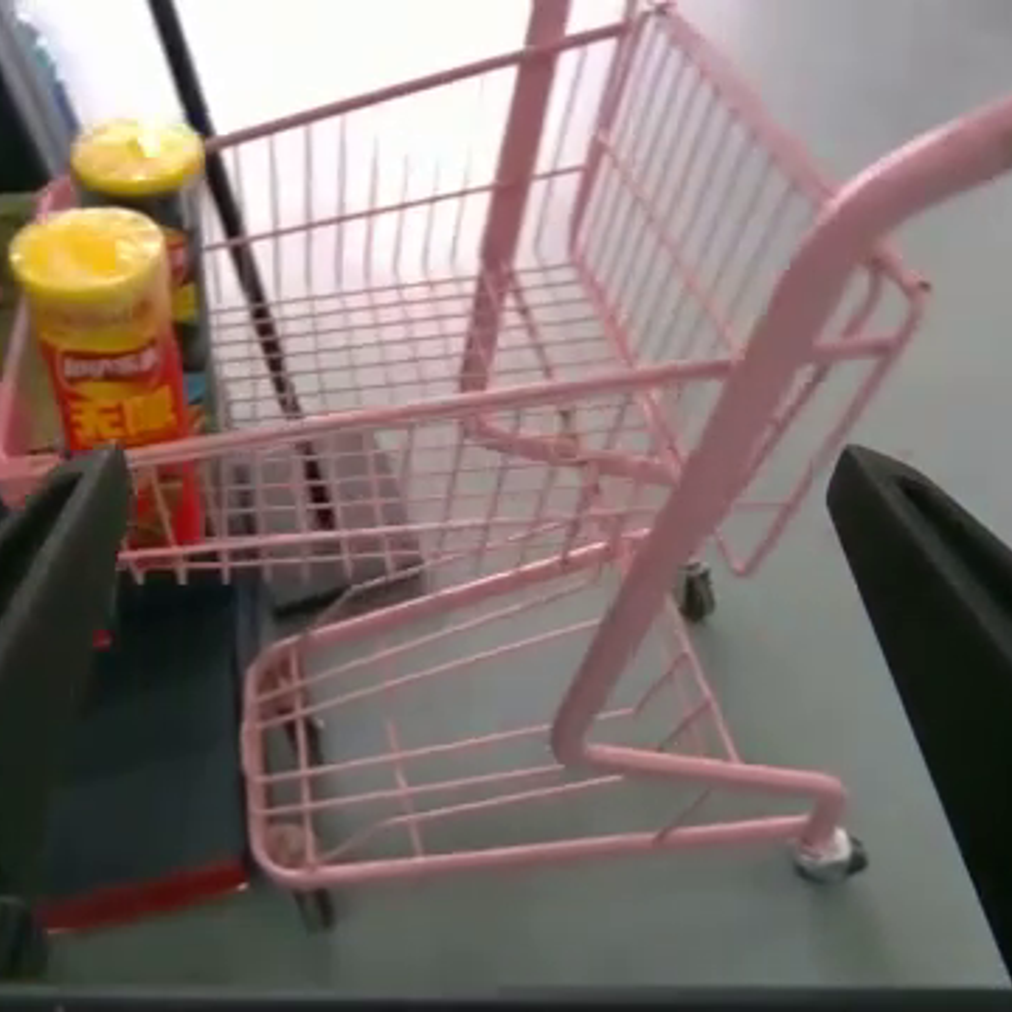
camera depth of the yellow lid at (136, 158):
48.5 cm.
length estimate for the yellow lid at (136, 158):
6.8 cm.
